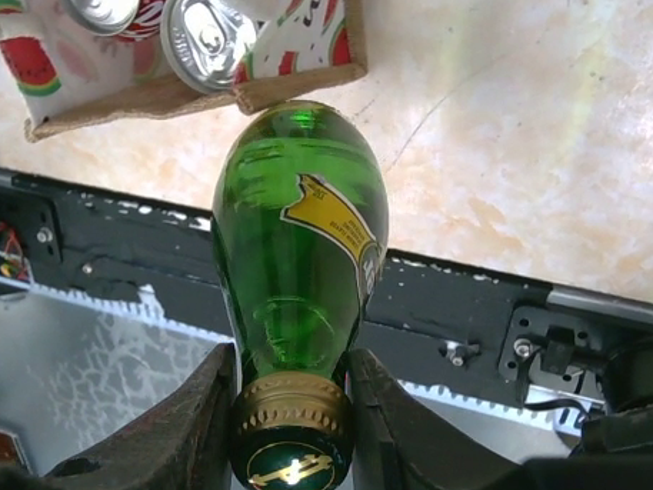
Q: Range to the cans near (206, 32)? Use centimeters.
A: Roughly 27.3 centimeters.
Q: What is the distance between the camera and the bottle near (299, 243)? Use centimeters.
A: Roughly 15.2 centimeters.
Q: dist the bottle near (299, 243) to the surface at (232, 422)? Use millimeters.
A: Roughly 65 millimeters.
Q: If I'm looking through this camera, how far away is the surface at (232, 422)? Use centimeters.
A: Roughly 9.5 centimeters.
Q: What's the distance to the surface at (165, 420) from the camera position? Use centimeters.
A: Roughly 9.1 centimeters.
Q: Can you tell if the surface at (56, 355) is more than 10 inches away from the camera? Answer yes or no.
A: Yes.
